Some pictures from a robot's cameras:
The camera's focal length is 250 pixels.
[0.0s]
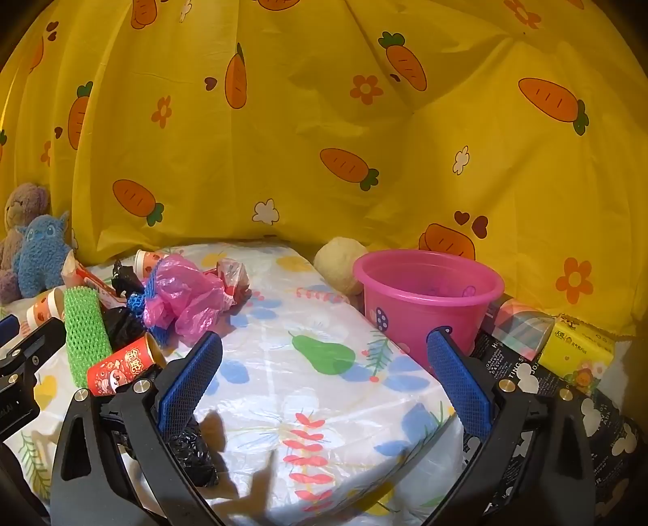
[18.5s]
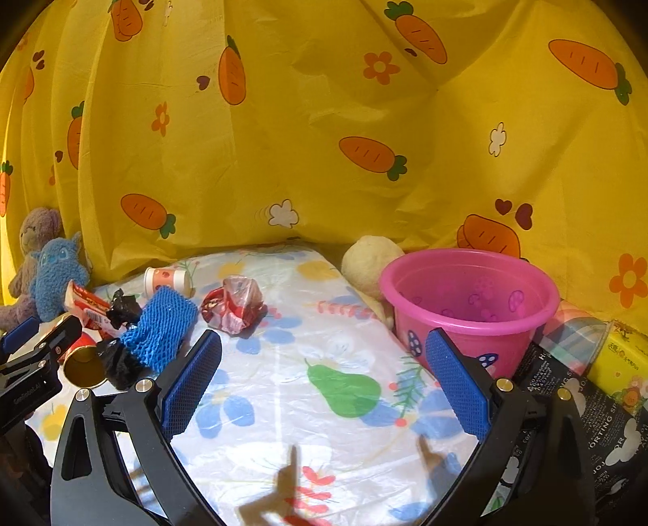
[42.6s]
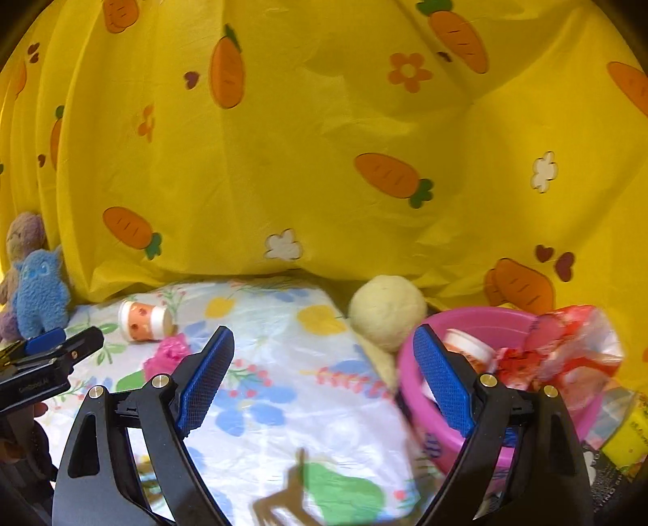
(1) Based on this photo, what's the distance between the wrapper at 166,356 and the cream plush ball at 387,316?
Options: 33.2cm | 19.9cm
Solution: 33.2cm
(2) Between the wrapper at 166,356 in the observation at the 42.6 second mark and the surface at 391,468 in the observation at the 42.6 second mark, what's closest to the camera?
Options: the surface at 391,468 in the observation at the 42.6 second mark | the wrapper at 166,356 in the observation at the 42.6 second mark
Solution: the surface at 391,468 in the observation at the 42.6 second mark
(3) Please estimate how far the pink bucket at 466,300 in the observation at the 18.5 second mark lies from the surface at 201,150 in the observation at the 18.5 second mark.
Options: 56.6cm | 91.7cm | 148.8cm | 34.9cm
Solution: 56.6cm
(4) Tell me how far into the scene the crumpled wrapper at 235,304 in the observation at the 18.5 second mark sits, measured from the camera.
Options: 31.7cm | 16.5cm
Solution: 31.7cm
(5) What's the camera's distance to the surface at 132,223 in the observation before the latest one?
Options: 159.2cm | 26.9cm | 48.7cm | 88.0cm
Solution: 48.7cm
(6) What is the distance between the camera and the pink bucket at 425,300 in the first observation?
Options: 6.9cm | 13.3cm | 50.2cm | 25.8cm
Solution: 25.8cm
